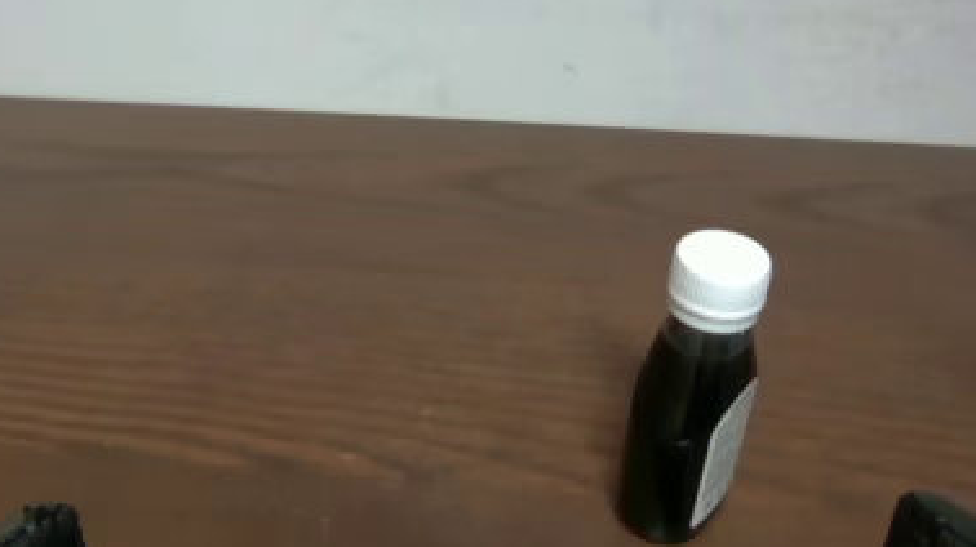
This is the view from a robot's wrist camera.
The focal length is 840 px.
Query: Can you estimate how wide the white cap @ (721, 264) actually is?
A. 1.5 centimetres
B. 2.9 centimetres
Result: B. 2.9 centimetres
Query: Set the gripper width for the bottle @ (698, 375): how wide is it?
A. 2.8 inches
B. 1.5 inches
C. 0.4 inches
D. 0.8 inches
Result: B. 1.5 inches
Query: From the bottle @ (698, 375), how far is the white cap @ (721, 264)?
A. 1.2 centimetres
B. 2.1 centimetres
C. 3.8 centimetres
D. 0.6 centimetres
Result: C. 3.8 centimetres
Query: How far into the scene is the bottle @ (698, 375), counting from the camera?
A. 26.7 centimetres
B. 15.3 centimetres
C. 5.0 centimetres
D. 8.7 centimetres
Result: A. 26.7 centimetres
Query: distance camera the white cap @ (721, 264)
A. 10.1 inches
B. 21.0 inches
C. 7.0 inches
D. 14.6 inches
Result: A. 10.1 inches
